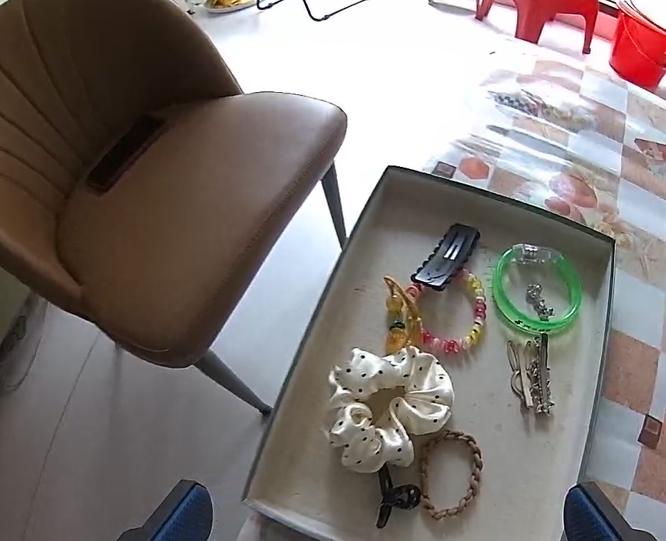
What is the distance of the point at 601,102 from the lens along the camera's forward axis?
45.0 centimetres

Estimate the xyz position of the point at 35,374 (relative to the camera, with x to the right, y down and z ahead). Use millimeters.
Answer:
(-889, 243, 1015)

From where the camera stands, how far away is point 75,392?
971 millimetres

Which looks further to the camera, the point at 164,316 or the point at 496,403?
the point at 164,316

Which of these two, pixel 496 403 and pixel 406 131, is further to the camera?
pixel 406 131

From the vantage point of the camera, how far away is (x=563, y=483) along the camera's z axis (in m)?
0.24

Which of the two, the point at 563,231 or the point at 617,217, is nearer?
the point at 563,231

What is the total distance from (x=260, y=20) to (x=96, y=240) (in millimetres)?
1670

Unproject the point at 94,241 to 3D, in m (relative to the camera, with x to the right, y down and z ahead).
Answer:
(-0.375, -0.063, 0.601)

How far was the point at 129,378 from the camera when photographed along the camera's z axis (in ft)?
3.18

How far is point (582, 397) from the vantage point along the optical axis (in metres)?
0.27

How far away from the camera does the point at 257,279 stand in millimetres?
1045

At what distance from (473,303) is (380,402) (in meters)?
0.11

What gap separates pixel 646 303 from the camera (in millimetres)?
312

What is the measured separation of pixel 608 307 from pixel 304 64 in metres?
1.53

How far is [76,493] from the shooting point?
0.83 meters

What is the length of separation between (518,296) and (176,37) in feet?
2.26
